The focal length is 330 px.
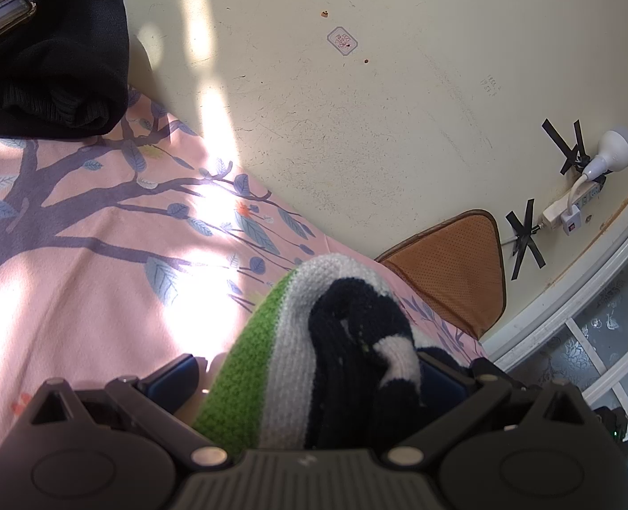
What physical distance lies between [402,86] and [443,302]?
1.313ft

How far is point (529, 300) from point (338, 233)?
568 mm

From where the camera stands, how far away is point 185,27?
0.942 feet

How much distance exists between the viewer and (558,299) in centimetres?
66.5

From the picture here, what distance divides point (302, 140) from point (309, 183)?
62 mm

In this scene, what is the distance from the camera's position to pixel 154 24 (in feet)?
0.905

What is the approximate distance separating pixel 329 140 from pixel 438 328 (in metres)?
0.359

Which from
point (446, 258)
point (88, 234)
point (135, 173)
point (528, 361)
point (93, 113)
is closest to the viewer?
point (88, 234)

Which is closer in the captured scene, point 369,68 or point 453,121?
point 369,68

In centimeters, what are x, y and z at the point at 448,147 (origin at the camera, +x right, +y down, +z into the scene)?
(19.2, -15.7, 43.4)

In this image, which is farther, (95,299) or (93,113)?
(93,113)

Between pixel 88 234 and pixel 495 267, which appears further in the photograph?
pixel 495 267

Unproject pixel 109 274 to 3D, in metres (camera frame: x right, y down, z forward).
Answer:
(-0.104, 0.008, 0.147)

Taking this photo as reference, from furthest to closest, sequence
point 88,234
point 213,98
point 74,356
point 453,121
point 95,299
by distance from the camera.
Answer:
point 453,121 > point 213,98 > point 88,234 > point 95,299 > point 74,356

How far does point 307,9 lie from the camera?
30.0 centimetres

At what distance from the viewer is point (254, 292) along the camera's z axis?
0.775ft

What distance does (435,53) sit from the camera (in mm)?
349

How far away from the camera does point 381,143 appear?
1.370ft

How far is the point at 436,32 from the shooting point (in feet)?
1.087

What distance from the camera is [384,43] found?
0.337 metres

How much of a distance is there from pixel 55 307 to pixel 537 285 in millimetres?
868

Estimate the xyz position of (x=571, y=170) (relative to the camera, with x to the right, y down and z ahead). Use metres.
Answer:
(0.502, -0.176, 0.492)

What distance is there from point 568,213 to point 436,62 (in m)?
0.370
